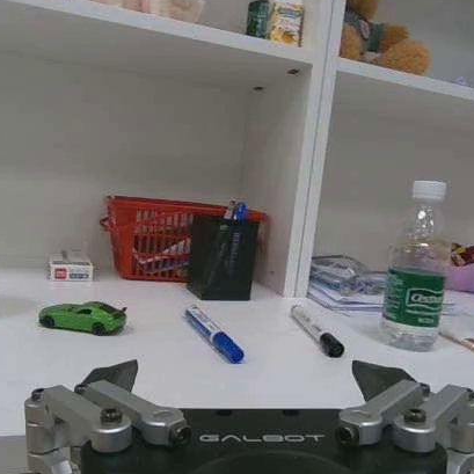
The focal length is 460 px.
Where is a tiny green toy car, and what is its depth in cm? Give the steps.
Pixel: (99, 319)
Edges: (39, 318), (125, 318)
Size in pixels = 125 - 39 = 86 px
Physical size ≈ 8.1 cm
Depth = focal length · physical size / size in pixels = 460 · 8.1 / 86 = 43.3 cm
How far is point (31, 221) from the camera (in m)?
0.765
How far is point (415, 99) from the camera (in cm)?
74.1
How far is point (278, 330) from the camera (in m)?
0.499
